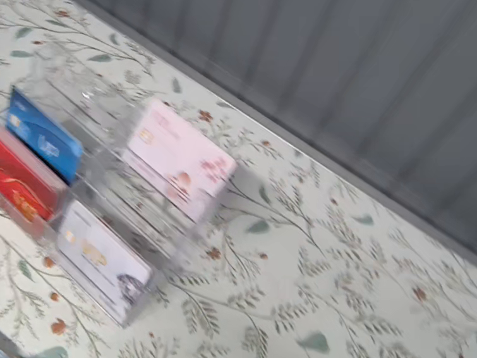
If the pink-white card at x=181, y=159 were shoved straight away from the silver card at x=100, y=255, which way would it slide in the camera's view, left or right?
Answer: right
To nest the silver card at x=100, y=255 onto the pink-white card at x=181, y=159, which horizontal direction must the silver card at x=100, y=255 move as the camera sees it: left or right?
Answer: right
